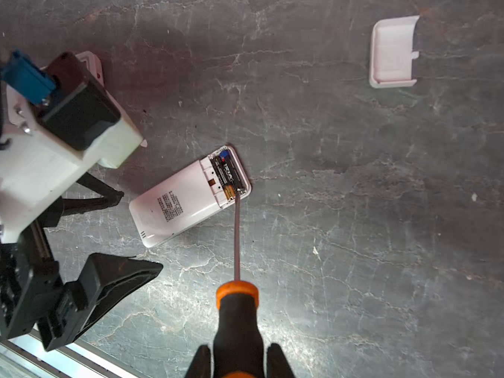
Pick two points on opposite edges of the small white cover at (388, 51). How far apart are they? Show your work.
True size ≈ 4.1 cm
Opposite edges: (370, 51), (418, 52)
Size in the image = sqrt((418 - 370)^2 + (52 - 51)^2) = 48 px
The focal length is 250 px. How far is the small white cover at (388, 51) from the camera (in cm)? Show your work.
Depth = focal length * true size / size in the image = 250 * 4.1 / 48 = 21.4 cm
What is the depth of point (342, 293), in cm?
24.1
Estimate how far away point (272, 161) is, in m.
0.258
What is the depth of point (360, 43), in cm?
24.1
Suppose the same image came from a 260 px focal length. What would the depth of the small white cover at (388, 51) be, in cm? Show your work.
Depth = focal length * true size / size in the image = 260 * 4.1 / 48 = 22.2 cm
